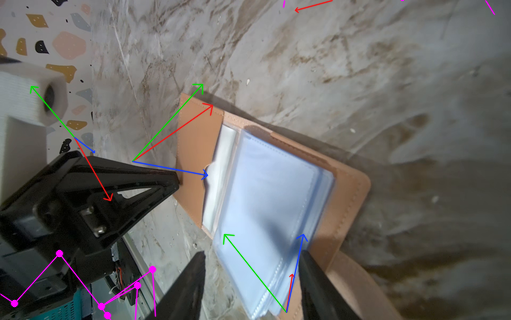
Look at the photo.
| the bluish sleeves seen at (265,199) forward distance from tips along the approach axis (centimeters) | 3 |
